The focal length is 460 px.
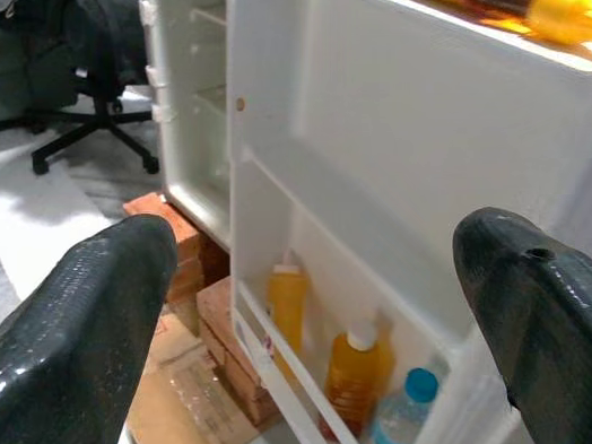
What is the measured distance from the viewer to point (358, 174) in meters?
0.46

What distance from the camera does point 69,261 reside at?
0.07m

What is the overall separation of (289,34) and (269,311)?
0.36 metres

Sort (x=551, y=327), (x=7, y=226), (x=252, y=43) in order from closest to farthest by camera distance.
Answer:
(x=551, y=327)
(x=252, y=43)
(x=7, y=226)

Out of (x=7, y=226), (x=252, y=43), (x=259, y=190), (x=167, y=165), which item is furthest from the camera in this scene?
(x=7, y=226)

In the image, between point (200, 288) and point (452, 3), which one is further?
point (200, 288)

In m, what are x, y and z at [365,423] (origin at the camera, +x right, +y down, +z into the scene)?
(0.080, 0.231, 0.531)

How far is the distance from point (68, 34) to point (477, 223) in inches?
53.81

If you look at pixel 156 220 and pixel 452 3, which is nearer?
pixel 156 220

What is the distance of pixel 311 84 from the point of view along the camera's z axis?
488mm

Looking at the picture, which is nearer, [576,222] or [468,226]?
[468,226]

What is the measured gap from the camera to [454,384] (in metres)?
0.31

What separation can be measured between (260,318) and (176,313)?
50.9 cm

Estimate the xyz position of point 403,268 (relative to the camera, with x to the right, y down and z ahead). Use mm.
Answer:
(90, 39, 385)

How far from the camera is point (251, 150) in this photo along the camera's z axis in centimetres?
52.5

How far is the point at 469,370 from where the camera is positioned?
0.961 ft

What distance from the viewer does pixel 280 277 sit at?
2.104 ft

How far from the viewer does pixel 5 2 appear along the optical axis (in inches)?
45.82

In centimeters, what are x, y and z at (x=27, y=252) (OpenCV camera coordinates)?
(-70.8, 8.1, 119.1)

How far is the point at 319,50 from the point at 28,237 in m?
1.10

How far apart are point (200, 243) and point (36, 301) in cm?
98.9

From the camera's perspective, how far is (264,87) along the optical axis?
490 millimetres

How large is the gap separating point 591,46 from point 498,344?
0.19m
